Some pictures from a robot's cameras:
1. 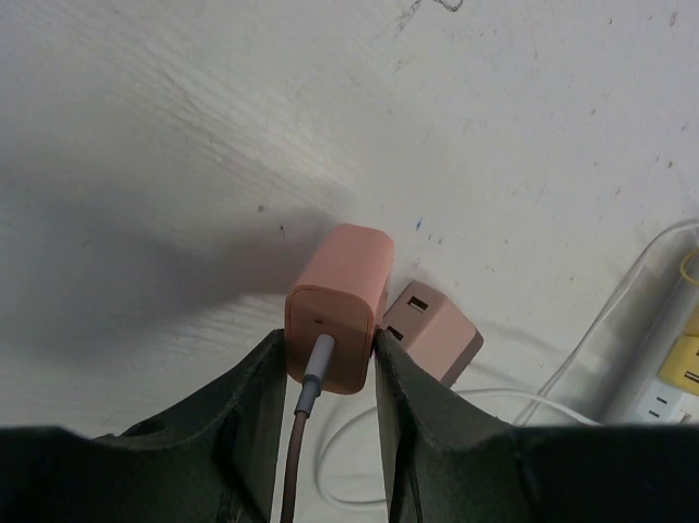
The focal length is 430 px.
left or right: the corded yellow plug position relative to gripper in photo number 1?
right
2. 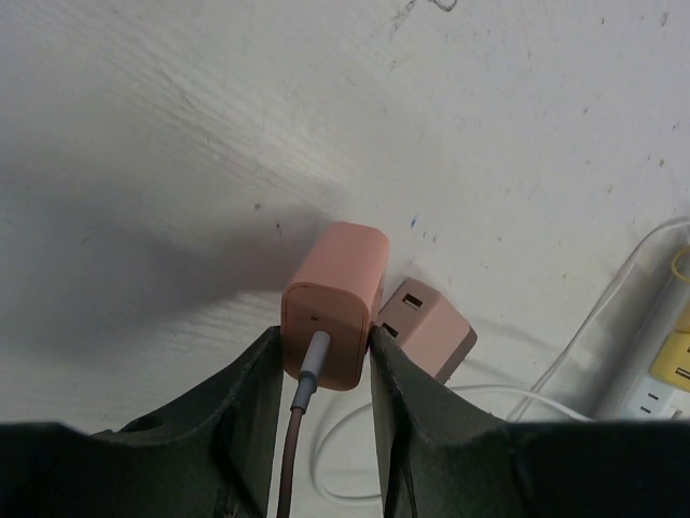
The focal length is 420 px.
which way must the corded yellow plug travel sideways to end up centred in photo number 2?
left
